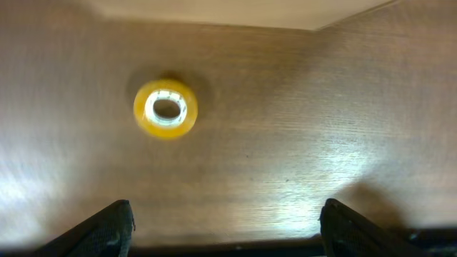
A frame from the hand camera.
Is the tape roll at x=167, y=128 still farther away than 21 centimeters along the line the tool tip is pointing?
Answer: no
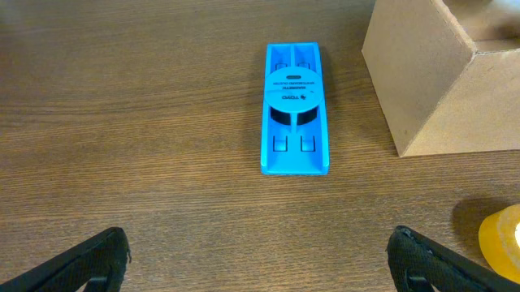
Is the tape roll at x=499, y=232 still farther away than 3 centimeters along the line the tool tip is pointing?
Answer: yes
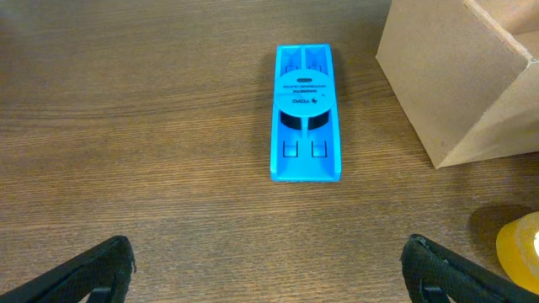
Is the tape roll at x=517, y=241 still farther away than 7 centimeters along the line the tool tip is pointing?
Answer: no
